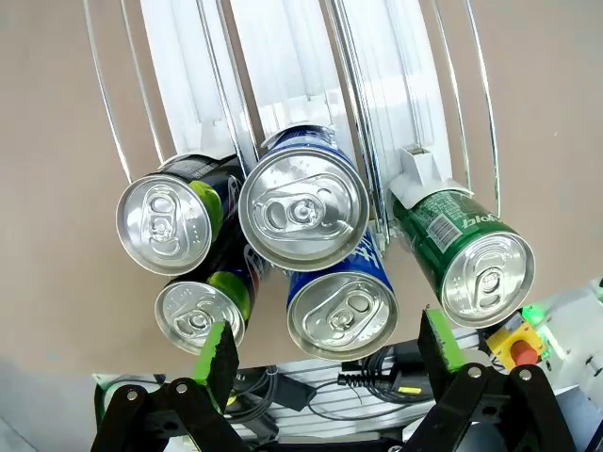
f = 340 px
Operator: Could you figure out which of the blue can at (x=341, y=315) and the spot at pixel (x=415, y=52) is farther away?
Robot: spot at pixel (x=415, y=52)
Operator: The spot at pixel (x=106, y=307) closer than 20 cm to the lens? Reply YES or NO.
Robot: NO
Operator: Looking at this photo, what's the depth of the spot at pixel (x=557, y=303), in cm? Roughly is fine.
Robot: 47
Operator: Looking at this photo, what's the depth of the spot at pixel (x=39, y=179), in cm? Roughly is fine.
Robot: 28
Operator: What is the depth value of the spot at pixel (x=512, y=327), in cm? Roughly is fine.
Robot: 45
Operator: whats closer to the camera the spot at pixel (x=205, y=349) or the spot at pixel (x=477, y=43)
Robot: spot at pixel (x=205, y=349)
